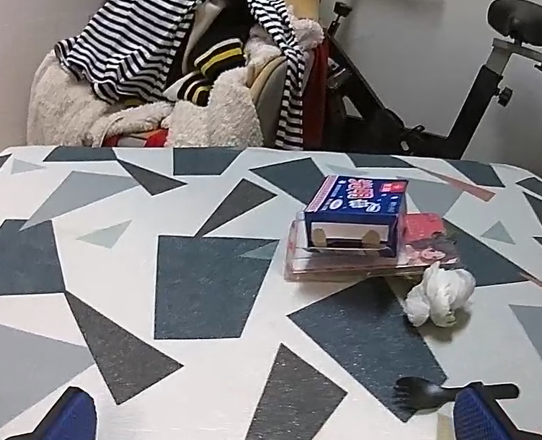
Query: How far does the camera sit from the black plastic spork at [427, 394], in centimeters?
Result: 27
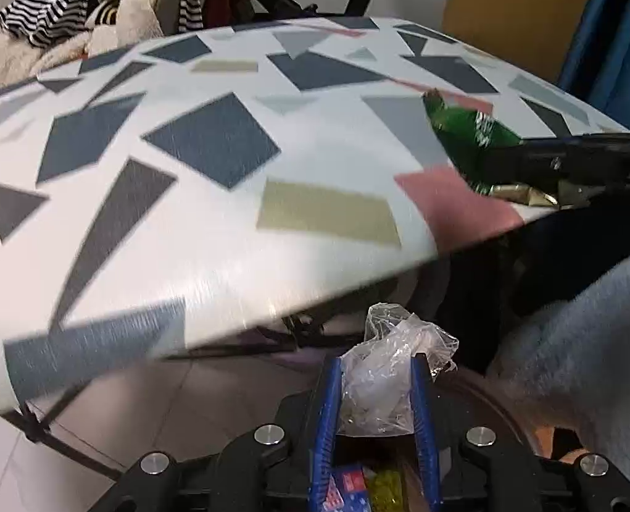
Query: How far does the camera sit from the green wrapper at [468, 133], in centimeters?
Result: 17
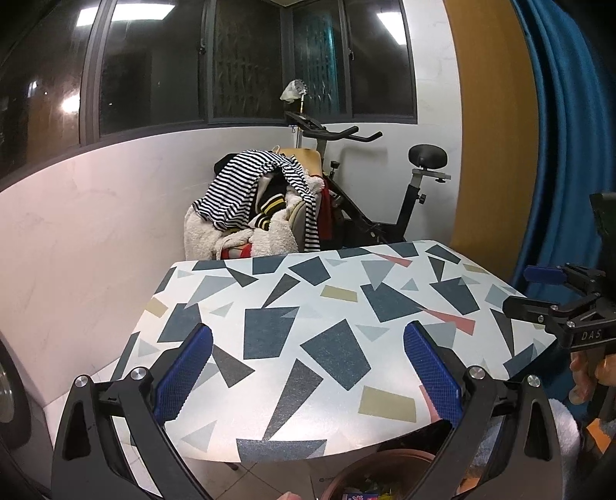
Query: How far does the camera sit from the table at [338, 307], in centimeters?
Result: 50
